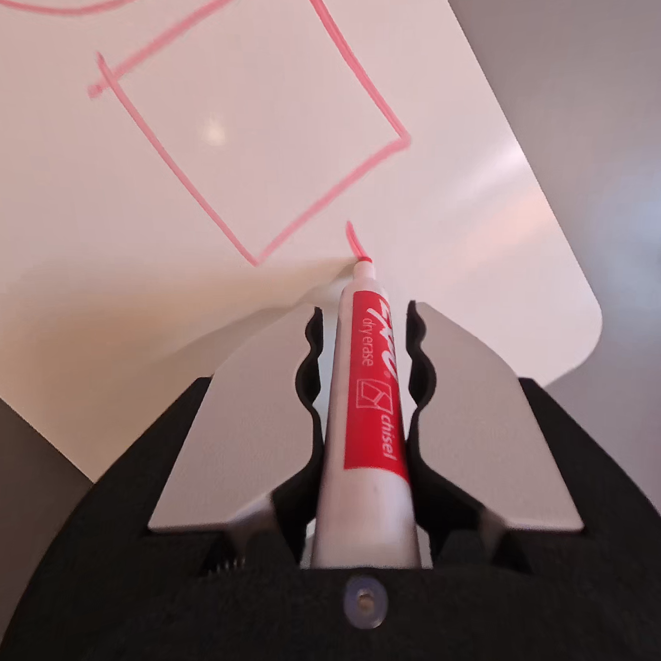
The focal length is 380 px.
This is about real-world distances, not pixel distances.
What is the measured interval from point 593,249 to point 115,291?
0.652 feet

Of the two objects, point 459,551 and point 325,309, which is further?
point 325,309

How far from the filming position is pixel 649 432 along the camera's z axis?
0.176 m

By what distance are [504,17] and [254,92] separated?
0.095 m

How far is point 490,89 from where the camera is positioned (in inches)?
5.52

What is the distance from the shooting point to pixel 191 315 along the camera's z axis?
0.163m

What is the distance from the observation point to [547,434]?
2.92 inches

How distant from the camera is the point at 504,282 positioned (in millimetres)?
158

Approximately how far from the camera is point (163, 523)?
65 millimetres

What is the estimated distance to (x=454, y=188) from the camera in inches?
5.87

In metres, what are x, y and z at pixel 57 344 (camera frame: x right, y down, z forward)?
(-0.109, 0.006, 0.167)

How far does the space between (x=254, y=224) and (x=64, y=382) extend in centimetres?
10.4

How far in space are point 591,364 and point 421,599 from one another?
0.164m

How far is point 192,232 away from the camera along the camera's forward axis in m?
0.155

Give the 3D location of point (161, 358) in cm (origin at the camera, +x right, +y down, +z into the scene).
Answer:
(-6.9, 1.2, 16.8)

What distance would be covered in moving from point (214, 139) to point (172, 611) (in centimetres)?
14.5

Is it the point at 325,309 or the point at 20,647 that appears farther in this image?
the point at 325,309

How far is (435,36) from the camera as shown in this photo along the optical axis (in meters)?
0.137

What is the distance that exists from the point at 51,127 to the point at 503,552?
0.188 metres

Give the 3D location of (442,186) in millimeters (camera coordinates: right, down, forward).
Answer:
(45, -57, 149)
